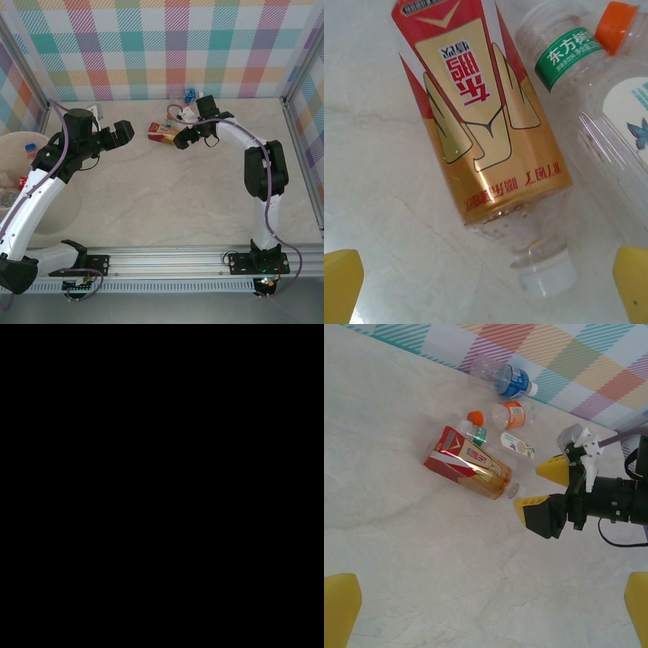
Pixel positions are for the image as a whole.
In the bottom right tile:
depth of the red-and-gold labelled bottle at (470,463) = 41.4 centimeters
point (355,515) depth (from camera) = 36.2 centimeters
the red-and-gold labelled bottle at (470,463) to point (325,440) straight line = 20.8 centimeters
point (325,440) range from camera = 37.7 centimeters
point (560,420) or point (358,551) nearer camera = point (358,551)
point (562,450) camera depth = 33.5 centimeters
range to point (620,540) = 65.0 centimeters
